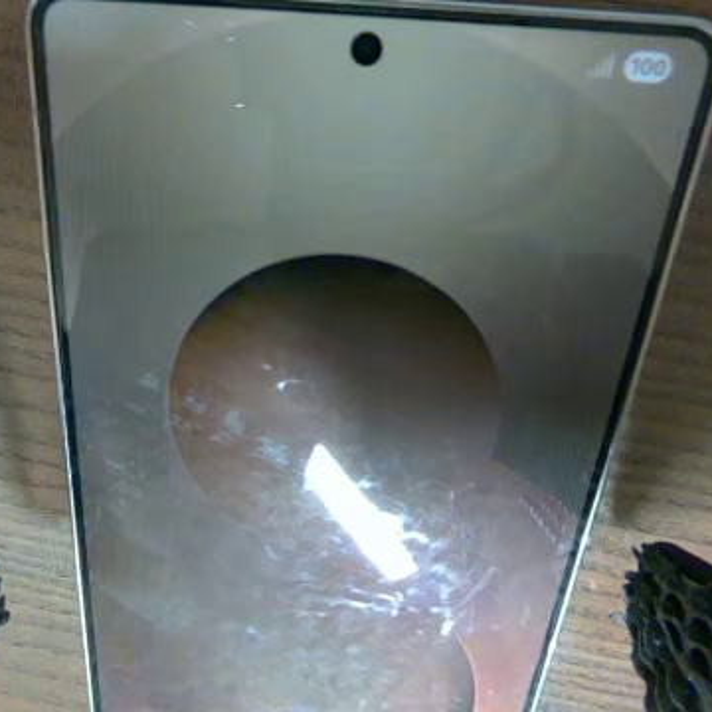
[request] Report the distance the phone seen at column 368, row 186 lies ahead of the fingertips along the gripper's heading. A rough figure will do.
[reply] Roughly 1 centimetre
